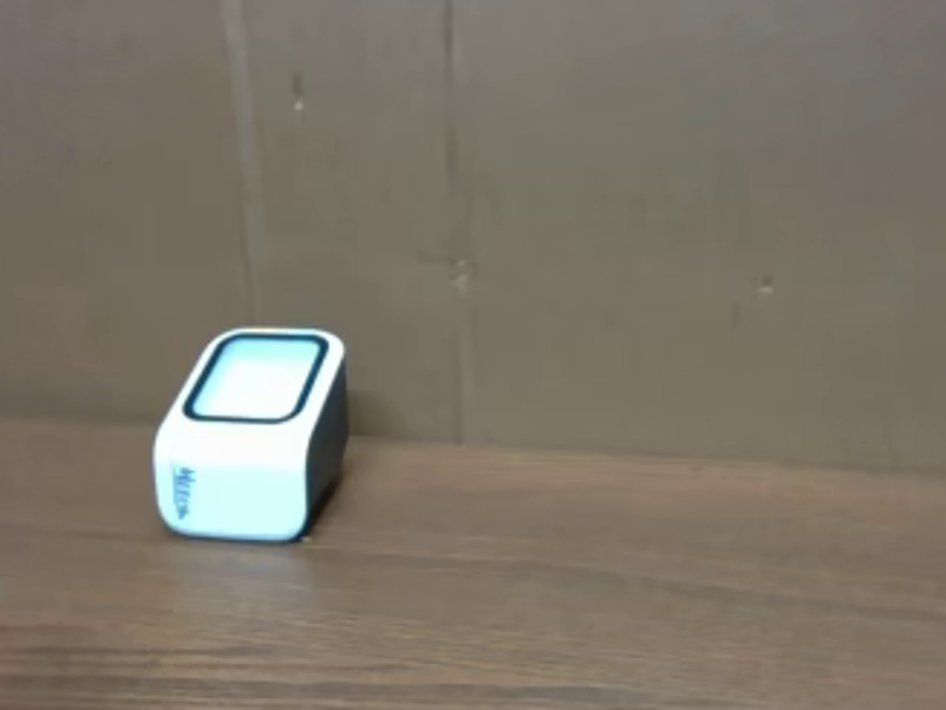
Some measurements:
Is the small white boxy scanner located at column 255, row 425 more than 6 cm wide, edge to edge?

Yes

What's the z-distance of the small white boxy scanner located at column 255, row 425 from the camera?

I'd say 52.0 cm.

